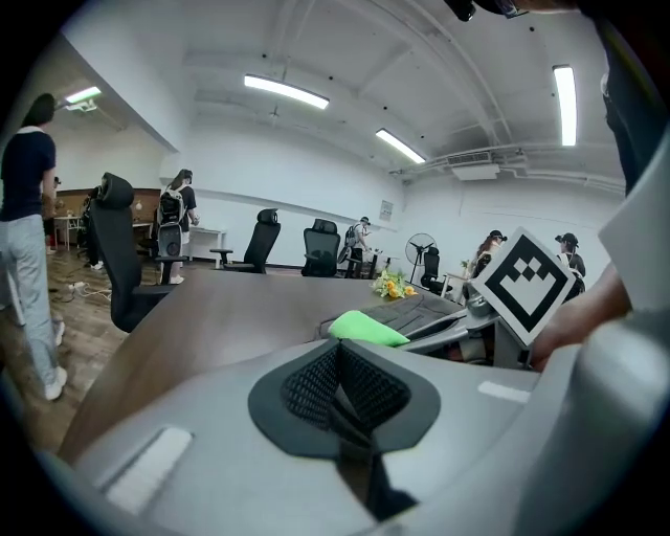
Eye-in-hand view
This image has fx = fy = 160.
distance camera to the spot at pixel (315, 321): 0.4m
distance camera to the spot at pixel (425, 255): 3.0m
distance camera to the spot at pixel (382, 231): 4.3m
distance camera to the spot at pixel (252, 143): 2.5m
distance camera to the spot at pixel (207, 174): 2.3m
